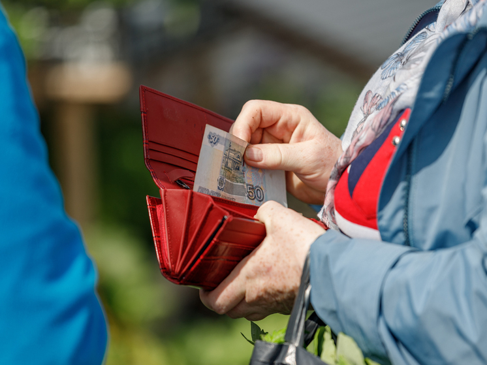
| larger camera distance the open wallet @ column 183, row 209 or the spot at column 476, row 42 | The open wallet @ column 183, row 209 |
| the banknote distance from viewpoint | 54.9 cm |
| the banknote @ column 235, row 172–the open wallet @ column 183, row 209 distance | 10.3 cm |
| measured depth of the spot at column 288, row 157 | 58.3 cm |
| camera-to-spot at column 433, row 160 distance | 41.5 cm |
